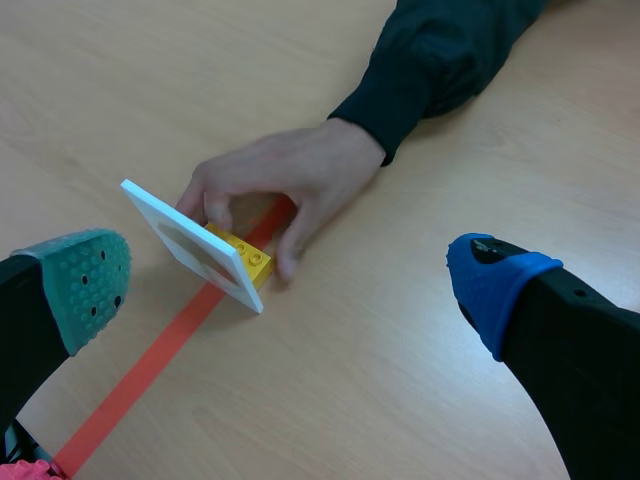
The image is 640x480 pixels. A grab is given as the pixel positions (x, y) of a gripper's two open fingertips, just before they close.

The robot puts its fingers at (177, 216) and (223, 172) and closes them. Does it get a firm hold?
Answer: No

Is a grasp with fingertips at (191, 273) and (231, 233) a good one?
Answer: Yes

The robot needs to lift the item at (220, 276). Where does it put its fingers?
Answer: [[160, 266], [207, 206]]

